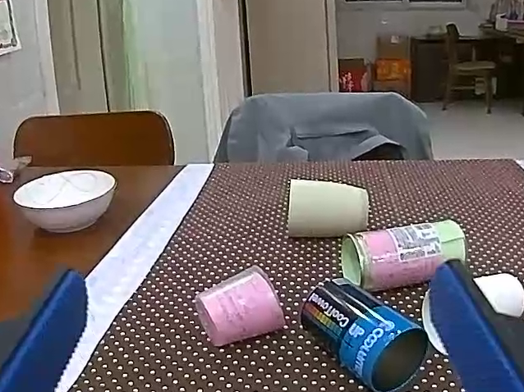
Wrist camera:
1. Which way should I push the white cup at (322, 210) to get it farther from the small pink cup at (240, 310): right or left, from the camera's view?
right
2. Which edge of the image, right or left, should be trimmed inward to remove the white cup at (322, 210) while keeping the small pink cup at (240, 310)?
right
